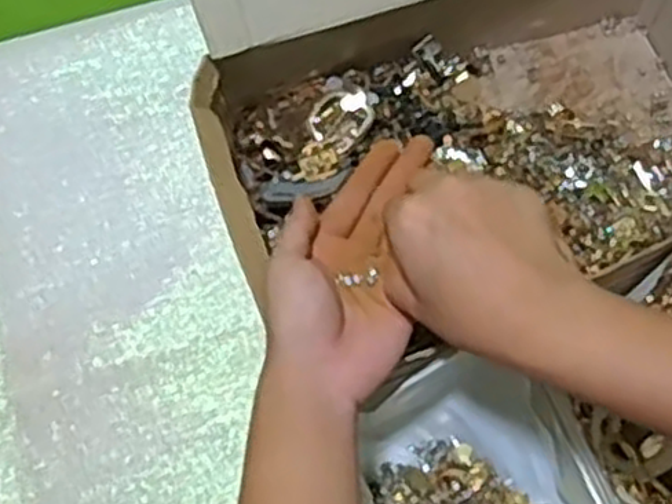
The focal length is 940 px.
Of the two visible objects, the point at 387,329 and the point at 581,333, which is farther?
the point at 387,329

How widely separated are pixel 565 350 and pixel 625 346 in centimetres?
2.5

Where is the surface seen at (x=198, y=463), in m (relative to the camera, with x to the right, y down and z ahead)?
(-0.080, 0.124, 0.587)

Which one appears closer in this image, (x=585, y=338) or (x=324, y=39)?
(x=585, y=338)

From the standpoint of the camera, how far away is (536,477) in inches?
21.28

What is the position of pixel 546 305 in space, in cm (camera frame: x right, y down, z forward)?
(8.9, 2.2, 39.3)

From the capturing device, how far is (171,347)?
2.017 ft

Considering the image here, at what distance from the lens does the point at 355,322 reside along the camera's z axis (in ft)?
1.536

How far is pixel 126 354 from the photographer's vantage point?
24.24 inches

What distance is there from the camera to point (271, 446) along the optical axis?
42.7cm

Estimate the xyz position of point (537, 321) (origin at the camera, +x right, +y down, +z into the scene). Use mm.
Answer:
(85, 29, 394)

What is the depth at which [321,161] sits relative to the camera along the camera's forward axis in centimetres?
61.3

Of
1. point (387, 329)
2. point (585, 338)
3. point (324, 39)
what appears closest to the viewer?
point (585, 338)

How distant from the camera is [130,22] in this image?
28.27 inches

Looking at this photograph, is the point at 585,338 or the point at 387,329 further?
the point at 387,329

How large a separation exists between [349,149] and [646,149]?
207 mm

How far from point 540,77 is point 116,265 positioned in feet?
1.060

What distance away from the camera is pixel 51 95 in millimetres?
699

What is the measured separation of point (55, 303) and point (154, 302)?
0.210 feet

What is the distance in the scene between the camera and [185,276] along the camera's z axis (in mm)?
635

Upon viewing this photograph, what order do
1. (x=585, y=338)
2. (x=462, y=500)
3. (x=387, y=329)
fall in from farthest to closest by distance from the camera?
1. (x=462, y=500)
2. (x=387, y=329)
3. (x=585, y=338)

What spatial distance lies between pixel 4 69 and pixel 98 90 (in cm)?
7.3

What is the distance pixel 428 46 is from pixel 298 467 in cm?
32.7
